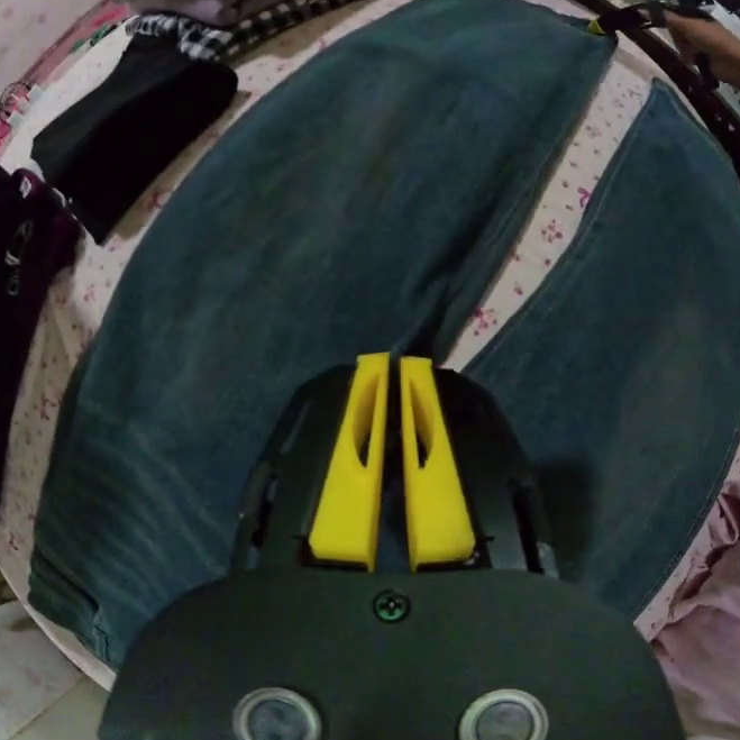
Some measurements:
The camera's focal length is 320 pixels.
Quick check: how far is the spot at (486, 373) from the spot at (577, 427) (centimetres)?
6.9
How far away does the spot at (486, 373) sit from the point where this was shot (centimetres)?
18.2
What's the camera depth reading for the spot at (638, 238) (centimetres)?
17.5
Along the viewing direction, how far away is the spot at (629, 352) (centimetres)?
17.1
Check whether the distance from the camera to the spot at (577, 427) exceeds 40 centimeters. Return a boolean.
False
